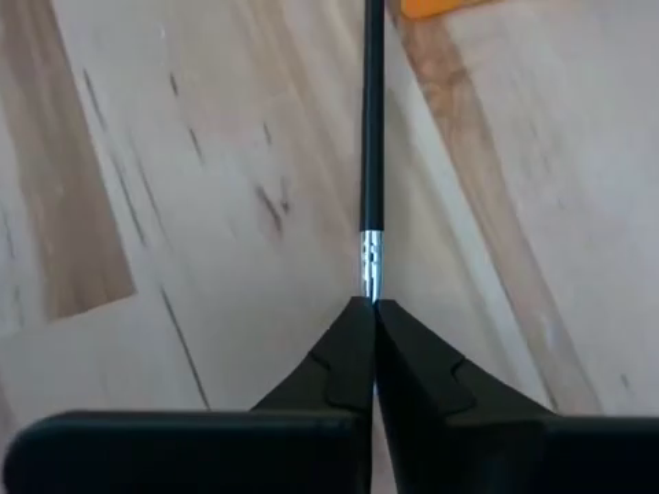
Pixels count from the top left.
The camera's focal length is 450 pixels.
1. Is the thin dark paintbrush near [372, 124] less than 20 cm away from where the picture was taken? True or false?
True.
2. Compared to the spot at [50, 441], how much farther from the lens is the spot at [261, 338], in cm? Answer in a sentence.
Measured from the camera, the spot at [261, 338] sits behind the spot at [50, 441] by 7.4 cm.
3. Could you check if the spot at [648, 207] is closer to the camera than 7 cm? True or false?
False.
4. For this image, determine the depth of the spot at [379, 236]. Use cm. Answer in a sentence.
Measured from the camera, the spot at [379, 236] is 11.5 cm away.
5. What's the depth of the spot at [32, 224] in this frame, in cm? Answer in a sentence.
The range from the camera to the spot at [32, 224] is 10.7 cm.
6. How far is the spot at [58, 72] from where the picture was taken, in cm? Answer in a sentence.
From where the picture was taken, the spot at [58, 72] is about 11.4 cm away.
